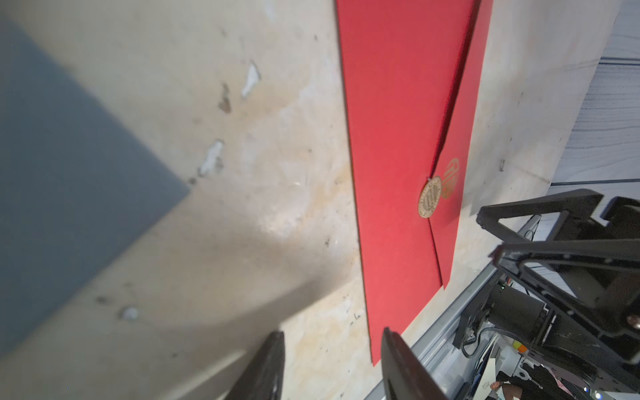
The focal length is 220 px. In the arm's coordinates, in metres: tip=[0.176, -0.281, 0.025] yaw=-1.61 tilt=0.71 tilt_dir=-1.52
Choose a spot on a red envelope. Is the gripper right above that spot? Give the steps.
Red envelope: at (412, 45)
Spot straight below the gripper: (310, 320)
Gap right in the image ~ 0.051 m
Gap up in the image ~ 0.106 m
Image right, in the arm's axes = (cos(yaw), sin(yaw)) = (cos(-1.61), sin(-1.61)) = (-0.039, -0.999)
Image up, in the arm's axes = (-sin(yaw), cos(yaw)) = (0.999, -0.039)
Move = gap right * image right + gap up * image up = 0.051 * (-0.039, -0.999) + 0.106 * (0.999, -0.039) = (0.104, -0.055) m
New position = tip + move = (0.176, -0.281) + (0.104, -0.055) = (0.280, -0.336) m
Length of the move = sqrt(0.104**2 + (-0.055)**2) = 0.118 m
Lined up (within 0.02 m)? 0.118 >= 0.02, so no
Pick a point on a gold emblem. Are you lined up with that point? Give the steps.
Gold emblem: at (430, 196)
Spot straight below the gripper: (310, 320)
Gap right in the image ~ 0.091 m
Gap up in the image ~ 0.038 m
Image right, in the arm's axes = (cos(yaw), sin(yaw)) = (cos(-1.61), sin(-1.61)) = (-0.039, -0.999)
Image up, in the arm's axes = (-sin(yaw), cos(yaw)) = (0.999, -0.039)
Move = gap right * image right + gap up * image up = 0.091 * (-0.039, -0.999) + 0.038 * (0.999, -0.039) = (0.034, -0.092) m
New position = tip + move = (0.176, -0.281) + (0.034, -0.092) = (0.210, -0.373) m
Length of the move = sqrt(0.034**2 + (-0.092)**2) = 0.098 m
Lined up (within 0.02 m)? 0.098 >= 0.02, so no
